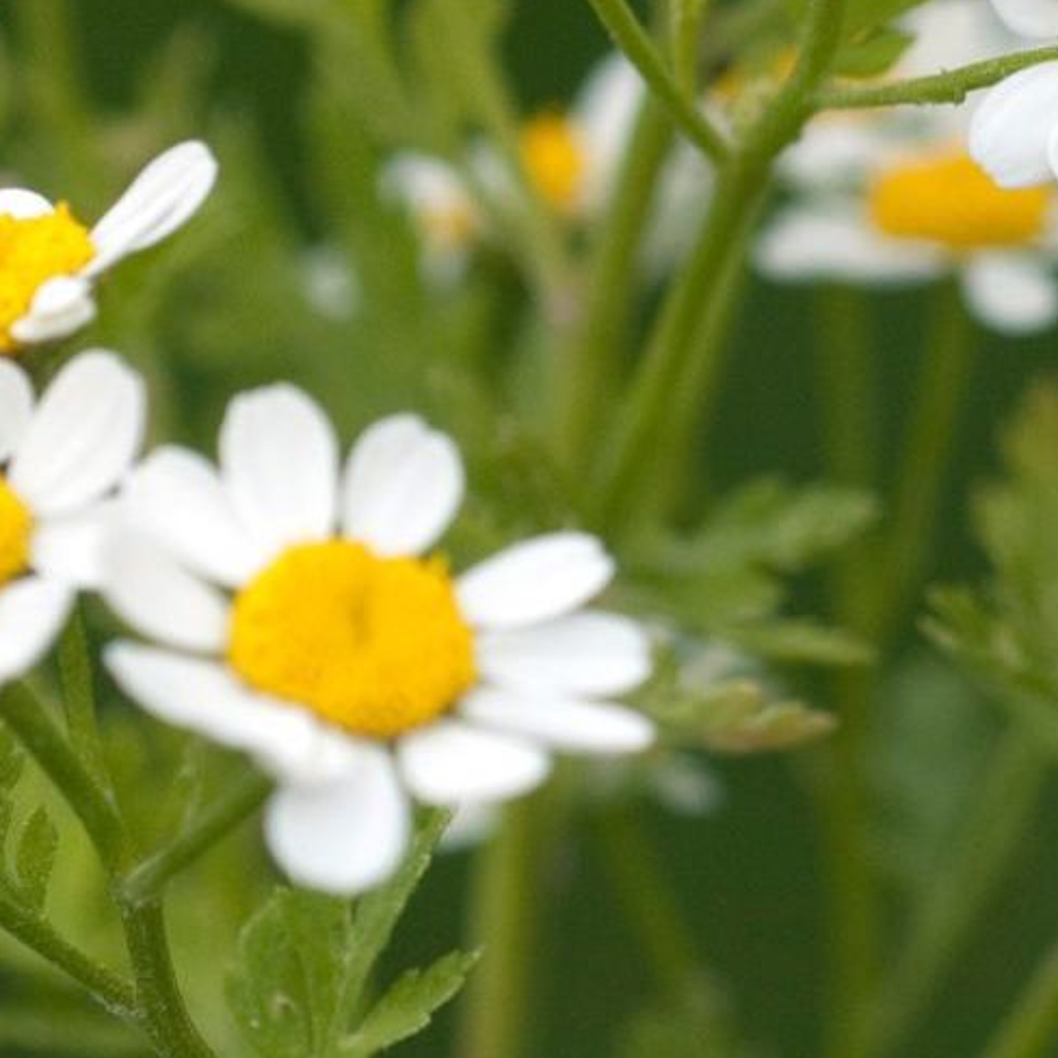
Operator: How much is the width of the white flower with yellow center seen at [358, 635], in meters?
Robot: 0.018 meters
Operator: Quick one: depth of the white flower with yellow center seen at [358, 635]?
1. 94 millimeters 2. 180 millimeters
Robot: 2
